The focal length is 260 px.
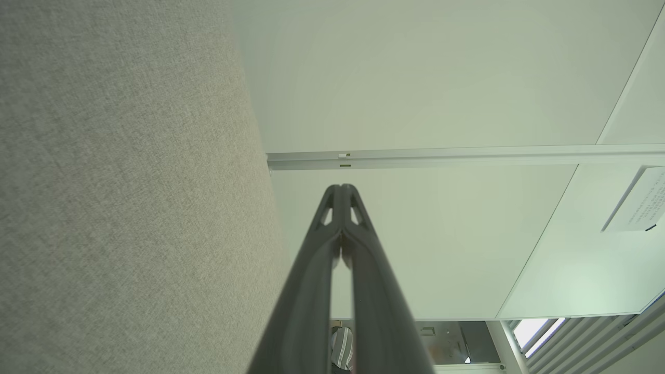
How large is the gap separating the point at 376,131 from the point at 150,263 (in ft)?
2.012

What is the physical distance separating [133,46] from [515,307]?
1.482m

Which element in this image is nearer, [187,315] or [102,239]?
[102,239]

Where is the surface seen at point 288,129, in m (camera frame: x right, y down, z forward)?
(-0.127, -0.146, 0.724)

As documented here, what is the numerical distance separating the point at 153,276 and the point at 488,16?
67.9 cm

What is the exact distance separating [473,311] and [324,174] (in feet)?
3.189

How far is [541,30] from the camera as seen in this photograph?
506mm

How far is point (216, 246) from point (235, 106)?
0.160m

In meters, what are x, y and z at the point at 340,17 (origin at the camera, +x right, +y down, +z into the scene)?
(0.015, -0.350, 0.538)

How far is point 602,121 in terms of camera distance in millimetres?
610

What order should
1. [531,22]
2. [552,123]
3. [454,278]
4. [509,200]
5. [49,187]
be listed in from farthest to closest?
[454,278], [509,200], [552,123], [531,22], [49,187]

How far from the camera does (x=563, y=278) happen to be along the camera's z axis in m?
0.979

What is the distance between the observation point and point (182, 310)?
195 millimetres

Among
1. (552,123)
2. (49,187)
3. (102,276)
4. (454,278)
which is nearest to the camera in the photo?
(49,187)

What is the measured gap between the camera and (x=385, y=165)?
2.495ft

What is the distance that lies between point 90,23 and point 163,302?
179 mm

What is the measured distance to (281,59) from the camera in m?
0.602

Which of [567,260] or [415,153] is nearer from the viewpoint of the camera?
[415,153]

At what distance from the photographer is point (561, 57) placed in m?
0.533

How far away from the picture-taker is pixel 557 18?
489 millimetres

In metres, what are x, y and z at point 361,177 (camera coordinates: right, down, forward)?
(0.089, -0.008, 0.802)

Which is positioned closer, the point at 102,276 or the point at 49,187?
the point at 49,187

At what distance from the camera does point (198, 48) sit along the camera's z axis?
0.229 metres
